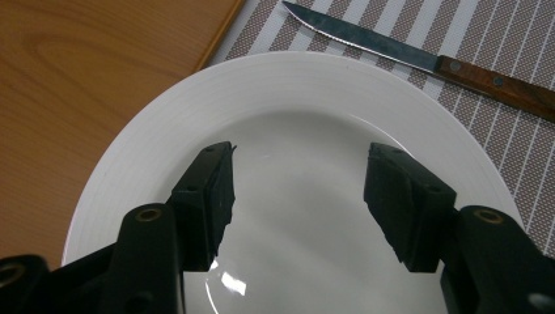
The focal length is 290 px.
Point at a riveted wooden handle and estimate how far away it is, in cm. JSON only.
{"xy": [529, 97], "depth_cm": 17.1}
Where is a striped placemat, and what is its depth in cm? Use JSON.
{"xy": [494, 33], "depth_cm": 19.0}
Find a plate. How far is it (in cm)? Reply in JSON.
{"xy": [301, 106], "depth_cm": 15.2}
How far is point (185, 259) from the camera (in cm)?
7.5
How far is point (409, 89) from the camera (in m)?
0.145
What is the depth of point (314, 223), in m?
0.160
